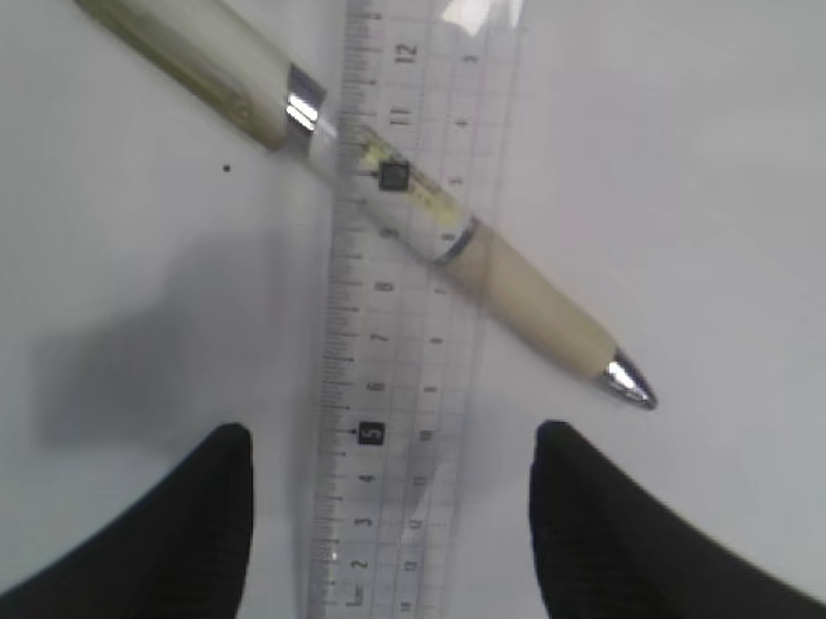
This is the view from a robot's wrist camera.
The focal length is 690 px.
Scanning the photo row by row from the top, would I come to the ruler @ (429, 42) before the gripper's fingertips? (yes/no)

Yes.

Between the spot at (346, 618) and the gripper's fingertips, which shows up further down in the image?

The spot at (346, 618) is further down in the image.

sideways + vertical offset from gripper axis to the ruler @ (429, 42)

Go 0.3 in right and 2.8 in up.

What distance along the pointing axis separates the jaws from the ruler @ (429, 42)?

1.2 in more.

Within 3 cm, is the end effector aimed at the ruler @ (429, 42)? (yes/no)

no

